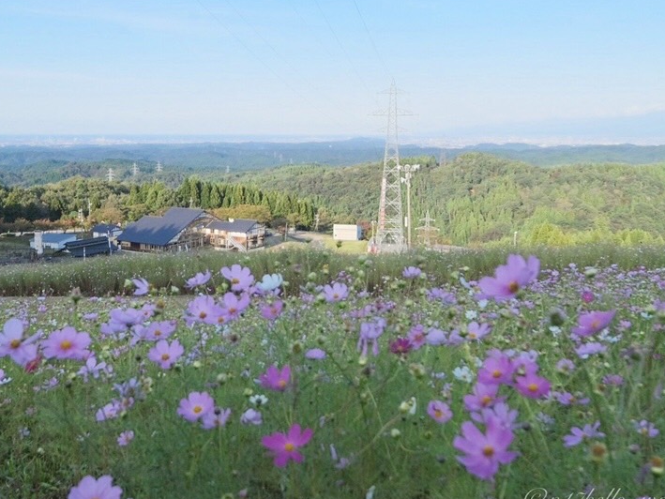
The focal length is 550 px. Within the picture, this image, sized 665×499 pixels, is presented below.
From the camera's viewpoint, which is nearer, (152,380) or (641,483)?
(641,483)

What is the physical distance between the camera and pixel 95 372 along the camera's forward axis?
4.20 feet

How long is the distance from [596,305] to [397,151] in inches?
769

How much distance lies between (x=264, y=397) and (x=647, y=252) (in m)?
6.38

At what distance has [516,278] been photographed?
0.78 metres

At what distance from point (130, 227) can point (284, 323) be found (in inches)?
950

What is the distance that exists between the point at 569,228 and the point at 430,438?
97.8ft

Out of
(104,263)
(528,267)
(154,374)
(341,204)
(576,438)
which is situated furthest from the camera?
(341,204)

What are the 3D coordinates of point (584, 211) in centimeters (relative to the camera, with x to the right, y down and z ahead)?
(1451, -220, 3192)

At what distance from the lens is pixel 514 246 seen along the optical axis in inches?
315

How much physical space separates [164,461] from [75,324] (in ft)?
4.63

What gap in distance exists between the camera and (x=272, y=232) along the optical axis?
104ft

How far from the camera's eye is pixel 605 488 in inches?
33.4

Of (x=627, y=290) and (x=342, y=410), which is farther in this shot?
(x=627, y=290)

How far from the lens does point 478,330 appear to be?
1.15 m

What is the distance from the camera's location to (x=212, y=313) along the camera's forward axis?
1.12m

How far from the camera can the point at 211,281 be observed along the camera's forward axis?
5.17m

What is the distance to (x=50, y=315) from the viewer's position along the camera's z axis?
10.1ft

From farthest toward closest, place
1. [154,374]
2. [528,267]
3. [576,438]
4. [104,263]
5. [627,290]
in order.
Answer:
[104,263] > [627,290] > [154,374] > [576,438] > [528,267]

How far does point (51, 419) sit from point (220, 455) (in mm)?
627

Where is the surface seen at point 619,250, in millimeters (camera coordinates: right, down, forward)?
(3415, 13, 6631)

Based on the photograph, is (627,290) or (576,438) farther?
(627,290)

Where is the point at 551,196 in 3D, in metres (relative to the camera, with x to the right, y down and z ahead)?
(14.63, -3.55, 36.93)
